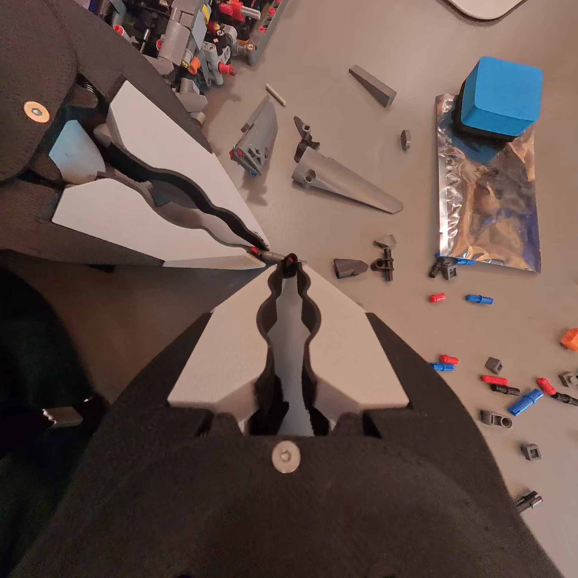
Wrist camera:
Question: Looking at this photo, would you say point (459, 212) is nearer to the camera than the red axle at (255, 250)? Reply YES or NO.
Answer: NO

Question: Looking at this photo, would you say the part-built grey model at (200, 40) is nearer to the camera than point (359, 72)? Reply YES or NO.
Answer: YES

Question: Looking at this photo, would you say point (349, 381) is nearer to the camera than point (362, 194)? Reply YES or NO.
Answer: YES

Question: Looking at this photo, would you say point (358, 389) is nearer to the camera than point (262, 20)? Reply YES or NO.
Answer: YES

Question: Depth estimate for point (129, 49), please.
Answer: Roughly 3.8 inches

Question: Measure the part-built grey model at (200, 40) to the red axle at (255, 250), straight line.
Answer: Roughly 6.3 inches

Question: Point (129, 49) to point (262, 20), how far?
Answer: Roughly 7.7 inches

